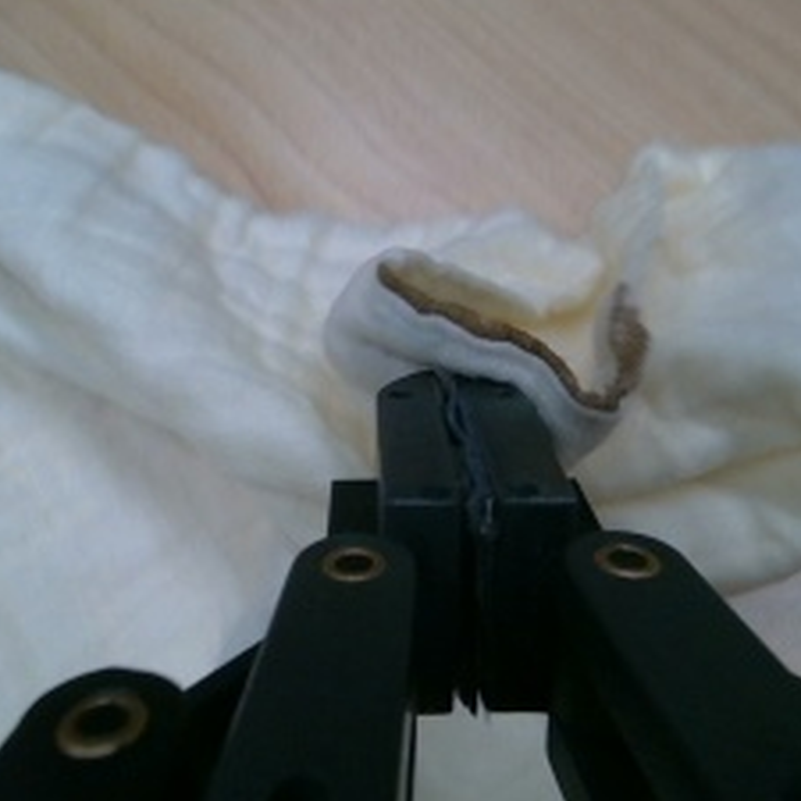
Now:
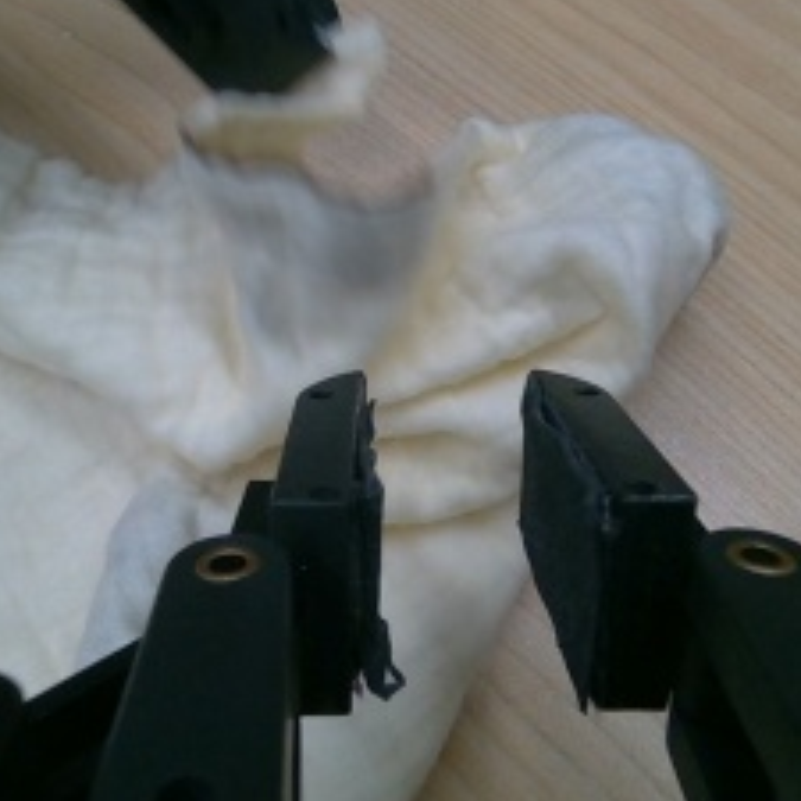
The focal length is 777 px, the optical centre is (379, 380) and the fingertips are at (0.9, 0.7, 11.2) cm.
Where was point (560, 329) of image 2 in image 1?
[750, 451]
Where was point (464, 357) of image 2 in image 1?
[632, 473]
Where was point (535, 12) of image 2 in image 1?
[675, 17]
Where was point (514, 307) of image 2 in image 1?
[697, 419]
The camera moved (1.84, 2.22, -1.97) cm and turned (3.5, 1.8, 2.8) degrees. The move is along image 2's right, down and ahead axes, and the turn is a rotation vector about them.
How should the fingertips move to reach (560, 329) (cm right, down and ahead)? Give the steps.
In image 1: (750, 451)
Lens distortion: small
With the camera's turn undone = (750, 451) rotated by (-3.5, -1.8, -2.8) degrees = (727, 480)
Disparity in x = 727 - 560 = 167 px
Pixels from centre = 727 - 379 = 348 px
Depth = (focal length × move right - pixels from centre × move ahead) / disparity = (777 × 1.84 - 348 × (-1.97)) / 167 = (1429.68 - (-685.56)) / 167 = 2115.24 / 167 = 12.7 cm
Right of the camera = (x - centre x) × depth / focal length = (560 - 379) × 12.7 / 777 = 3.0 cm
Down from the camera = (y - centre y) × depth / focal length = (329 - 380) × 12.7 / 777 = -0.8 cm
From the fingertips = (right, down, depth) - fingertips = (3.0, -0.8, 12.7) - (0.9, 0.7, 11.2) = (2.1, -1.5, 1.5) cm
Between the fingers? no
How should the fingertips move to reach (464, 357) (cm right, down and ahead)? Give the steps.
In image 1: (632, 473)
Lens distortion: small
With the camera's turn undone = (632, 473) rotated by (-3.5, -1.8, -2.8) degrees = (613, 508)
Disparity in y = 508 - 357 = 151 px
Pixels from centre = 508 - 380 = 128 px
Depth = (focal length × move down - pixels from centre × move ahead) / disparity = (777 × 2.22 - 128 × (-1.97)) / 151 = (1724.94 - (-252.16)) / 151 = 1977.1 / 151 = 13.1 cm
Right of the camera = (x - centre x) × depth / focal length = (464 - 379) × 13.1 / 777 = 1.4 cm
Down from the camera = (y - centre y) × depth / focal length = (357 - 380) × 13.1 / 777 = -0.4 cm
From the fingertips = (right, down, depth) - fingertips = (1.4, -0.4, 13.1) - (0.9, 0.7, 11.2) = (0.5, -1.1, 1.9) cm
Between the fingers? no
